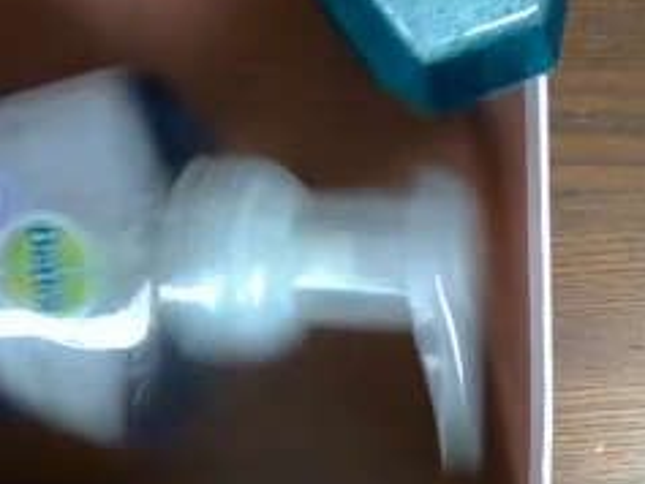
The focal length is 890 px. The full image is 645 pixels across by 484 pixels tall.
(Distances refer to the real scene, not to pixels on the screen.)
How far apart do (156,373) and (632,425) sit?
0.144m

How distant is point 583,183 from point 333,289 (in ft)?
0.270

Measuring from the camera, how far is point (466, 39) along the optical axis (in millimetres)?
114

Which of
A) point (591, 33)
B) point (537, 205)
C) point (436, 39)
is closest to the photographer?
point (436, 39)

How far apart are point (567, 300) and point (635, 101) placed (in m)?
0.062

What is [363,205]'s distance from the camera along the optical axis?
0.773 feet

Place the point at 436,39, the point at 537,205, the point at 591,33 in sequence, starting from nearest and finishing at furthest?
1. the point at 436,39
2. the point at 537,205
3. the point at 591,33

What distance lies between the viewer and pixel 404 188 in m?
0.250

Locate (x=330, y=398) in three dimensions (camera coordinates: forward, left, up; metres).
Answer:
(0.254, -0.003, -0.044)

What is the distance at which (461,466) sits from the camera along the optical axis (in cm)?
23.6

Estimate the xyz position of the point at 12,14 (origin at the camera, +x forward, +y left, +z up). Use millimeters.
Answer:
(245, 79, 59)

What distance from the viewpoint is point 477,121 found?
0.247 metres

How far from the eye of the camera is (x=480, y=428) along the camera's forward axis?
0.759ft

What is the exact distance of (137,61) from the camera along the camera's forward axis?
24.7 cm

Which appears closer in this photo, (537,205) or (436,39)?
(436,39)

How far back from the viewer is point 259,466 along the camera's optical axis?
252mm

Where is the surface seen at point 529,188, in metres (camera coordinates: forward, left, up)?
(0.161, -0.038, 0.010)

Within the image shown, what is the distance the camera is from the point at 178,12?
24.4 centimetres

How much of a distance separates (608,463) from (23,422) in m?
0.173

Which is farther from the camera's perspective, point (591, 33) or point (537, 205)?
point (591, 33)

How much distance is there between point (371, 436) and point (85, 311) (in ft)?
0.283

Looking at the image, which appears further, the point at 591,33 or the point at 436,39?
the point at 591,33

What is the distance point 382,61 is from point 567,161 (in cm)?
14.4
